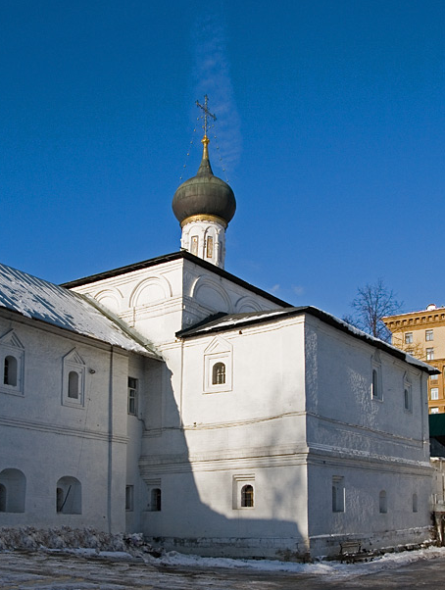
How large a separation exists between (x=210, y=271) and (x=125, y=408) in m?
5.14

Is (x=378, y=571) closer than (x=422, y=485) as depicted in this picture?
Yes

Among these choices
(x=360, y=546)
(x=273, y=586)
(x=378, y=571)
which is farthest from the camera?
(x=360, y=546)

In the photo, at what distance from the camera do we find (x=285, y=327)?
61.0 feet

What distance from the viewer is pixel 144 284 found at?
22120 millimetres

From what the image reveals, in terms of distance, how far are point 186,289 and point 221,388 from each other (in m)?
3.33

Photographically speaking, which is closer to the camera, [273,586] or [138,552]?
[273,586]

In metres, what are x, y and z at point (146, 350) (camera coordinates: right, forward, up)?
(-2.13, 20.56, -1.55)

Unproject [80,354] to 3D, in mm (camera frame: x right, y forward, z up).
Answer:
(-3643, 18863, -1526)

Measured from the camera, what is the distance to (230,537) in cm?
1804

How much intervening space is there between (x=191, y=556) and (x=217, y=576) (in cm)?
460

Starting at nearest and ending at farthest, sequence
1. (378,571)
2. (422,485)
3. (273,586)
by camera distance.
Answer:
(273,586) → (378,571) → (422,485)

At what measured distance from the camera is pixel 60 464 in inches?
696

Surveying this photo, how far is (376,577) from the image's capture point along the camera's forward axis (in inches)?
566

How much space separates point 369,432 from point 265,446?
3.91 m

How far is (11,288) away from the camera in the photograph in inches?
728

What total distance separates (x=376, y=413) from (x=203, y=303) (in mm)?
6018

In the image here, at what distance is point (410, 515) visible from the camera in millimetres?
22289

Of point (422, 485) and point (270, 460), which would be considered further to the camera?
point (422, 485)

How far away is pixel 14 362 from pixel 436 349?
41.3 m

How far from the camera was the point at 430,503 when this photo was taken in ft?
79.1

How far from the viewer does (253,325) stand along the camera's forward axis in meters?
19.1

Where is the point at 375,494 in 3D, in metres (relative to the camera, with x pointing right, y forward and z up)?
(4.25, 20.31, -5.53)
